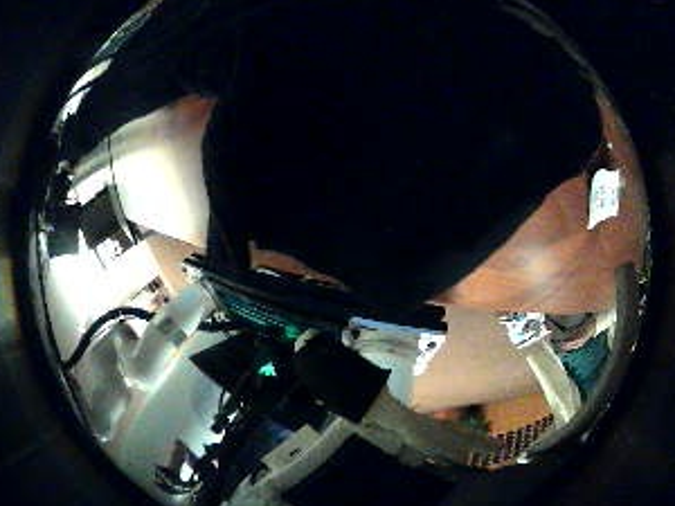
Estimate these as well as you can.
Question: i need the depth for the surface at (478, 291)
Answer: about 3.2 in

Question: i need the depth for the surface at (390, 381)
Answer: about 7.3 in

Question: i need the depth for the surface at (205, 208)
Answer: about 4.9 in

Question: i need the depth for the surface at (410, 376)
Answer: about 7.8 in

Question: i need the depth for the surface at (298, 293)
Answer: about 10.3 in

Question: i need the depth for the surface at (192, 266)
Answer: about 13.2 in

